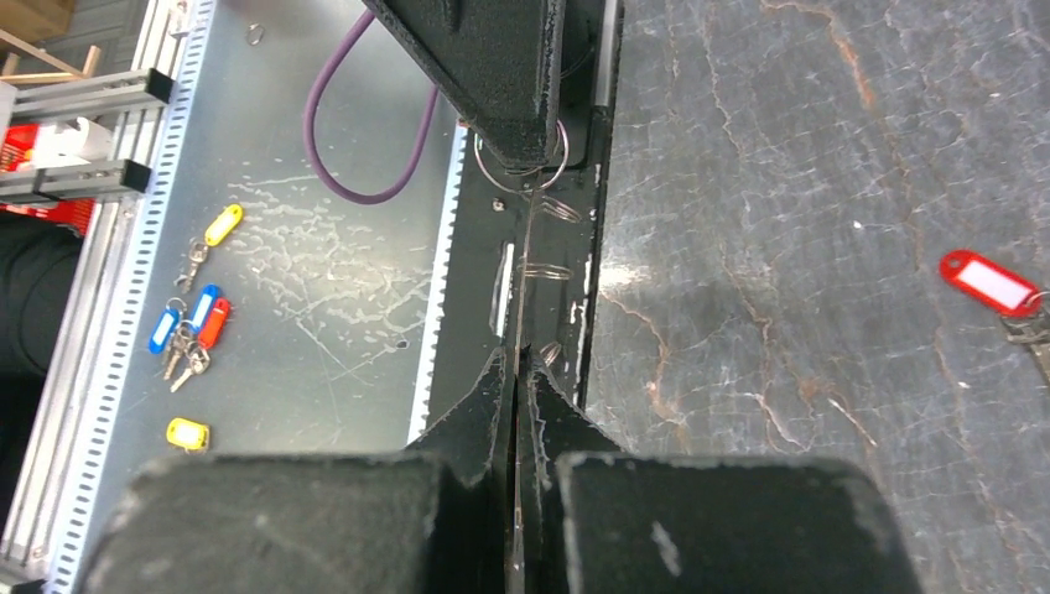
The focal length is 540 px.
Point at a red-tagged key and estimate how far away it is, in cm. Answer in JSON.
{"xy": [971, 272], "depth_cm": 29.8}
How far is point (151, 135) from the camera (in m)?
0.598
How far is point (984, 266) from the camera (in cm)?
29.7
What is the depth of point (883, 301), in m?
0.314
